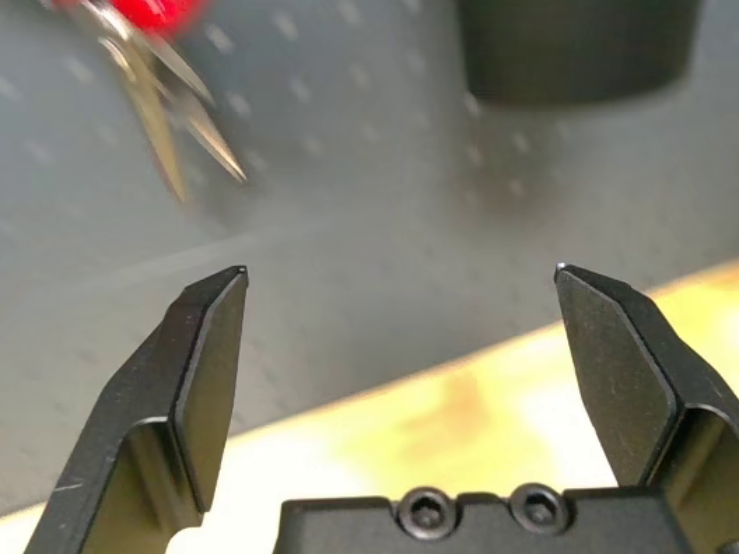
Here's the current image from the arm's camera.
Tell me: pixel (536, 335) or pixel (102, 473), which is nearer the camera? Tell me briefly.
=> Of pixel (536, 335) and pixel (102, 473), the shallower in depth is pixel (102, 473).
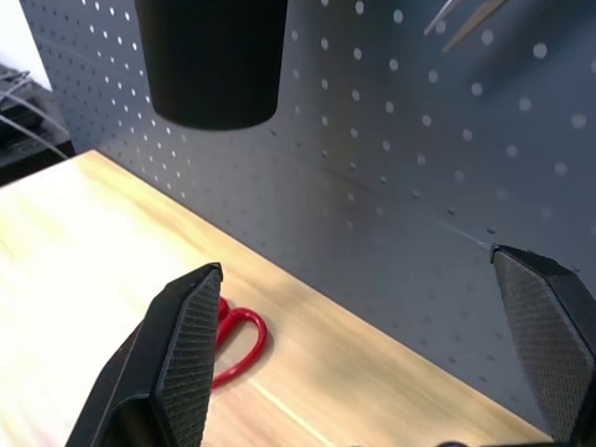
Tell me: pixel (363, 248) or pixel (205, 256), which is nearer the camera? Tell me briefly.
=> Of pixel (363, 248) and pixel (205, 256), the shallower in depth is pixel (363, 248).
